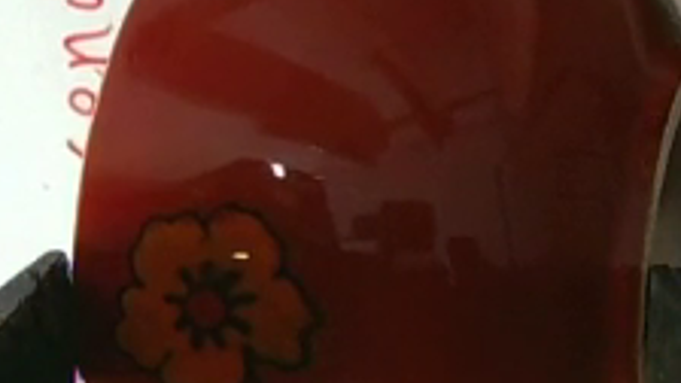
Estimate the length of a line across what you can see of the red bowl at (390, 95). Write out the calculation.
Actual size ≈ 6.5 cm
Edges: (84, 194), (642, 259)
Size in the image = √((642 - 84)² + (259 - 194)²) = 562 px
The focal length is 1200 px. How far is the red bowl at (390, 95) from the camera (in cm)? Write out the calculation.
Distance = focal length · actual size / size in the image = 1200 · 6.5 / 562 = 13.9 cm
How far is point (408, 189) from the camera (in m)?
0.131
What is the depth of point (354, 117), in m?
0.132
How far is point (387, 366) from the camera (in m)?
0.132
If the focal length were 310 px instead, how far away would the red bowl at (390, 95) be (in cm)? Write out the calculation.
Distance = focal length · actual size / size in the image = 310 · 6.5 / 562 = 3.6 cm
